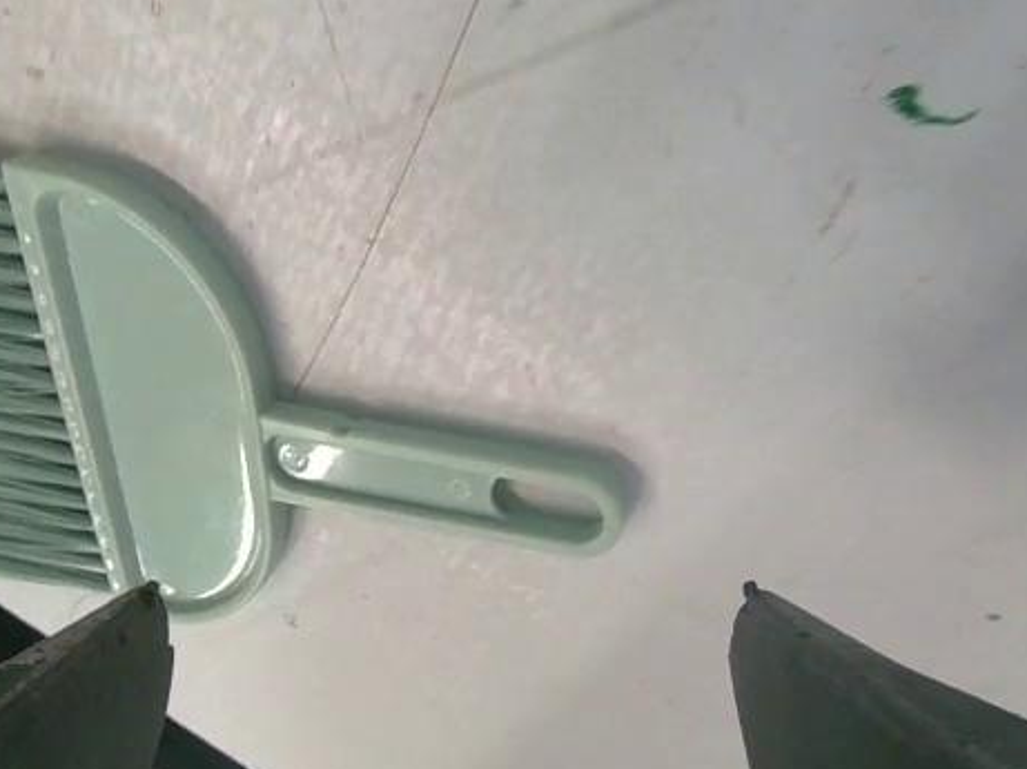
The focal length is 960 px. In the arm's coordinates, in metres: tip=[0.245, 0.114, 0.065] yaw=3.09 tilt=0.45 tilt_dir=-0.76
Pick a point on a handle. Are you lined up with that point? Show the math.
Handle: at (511, 491)
Spot straight below the gripper: (553, 425)
Gap right in the image ≈ -0.009 m
Gap up in the image ≈ -0.018 m
Image right, in the arm's axes = (cos(yaw), sin(yaw)) = (cos(3.09), sin(3.09)) = (-0.999, 0.052)
Image up, in the arm's axes = (-sin(yaw), cos(yaw)) = (-0.052, -0.999)
Move = gap right · image right + gap up · image up = -0.009 · (-0.999, 0.052) + (-0.018) · (-0.052, -0.999) = (0.010, 0.018) m
Goal = tip + move = (0.245, 0.114) + (0.010, 0.018) = (0.255, 0.132) m
Length of the move = √(0.010² + 0.018²) = 0.021 m
Lined up (within 0.02 m)? 0.021 ≥ 0.02, so no
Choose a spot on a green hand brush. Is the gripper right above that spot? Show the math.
Green hand brush: at (103, 453)
Spot straight below the gripper: (553, 425)
Gap right in the image ≈ -0.114 m
Gap up in the image ≈ -0.029 m
Image right, in the arm's axes = (cos(yaw), sin(yaw)) = (cos(3.09), sin(3.09)) = (-0.999, 0.052)
Image up, in the arm's axes = (-sin(yaw), cos(yaw)) = (-0.052, -0.999)
Move = gap right · image right + gap up · image up = -0.114 · (-0.999, 0.052) + (-0.029) · (-0.052, -0.999) = (0.115, 0.023) m
Goal = tip + move = (0.245, 0.114) + (0.115, 0.023) = (0.360, 0.137) m
Length of the move = √(0.115² + 0.023²) = 0.117 m
Lined up (within 0.02 m)? 0.117 ≥ 0.02, so no
